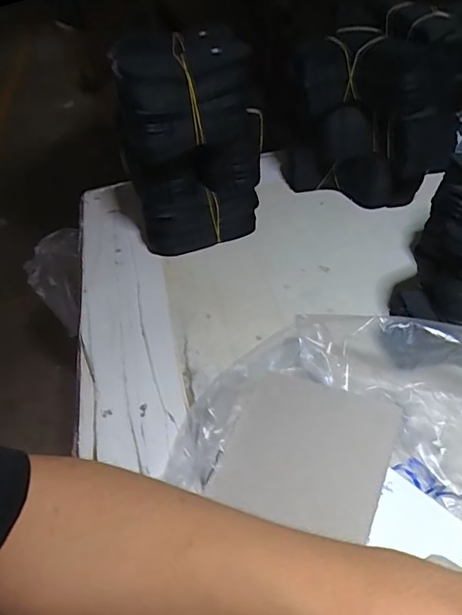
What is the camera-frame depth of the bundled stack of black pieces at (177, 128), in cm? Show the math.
Opposite edges: (175, 31), (205, 247)
True size across the line of sight ≈ 19.4 cm
Size in the image = √((205 − 175)² + (247 − 31)²) = 218 px
Focal length ≈ 490 px
Distance from the camera = focal length × true size / size in the image = 490 × 19.4 / 218 = 43.6 cm
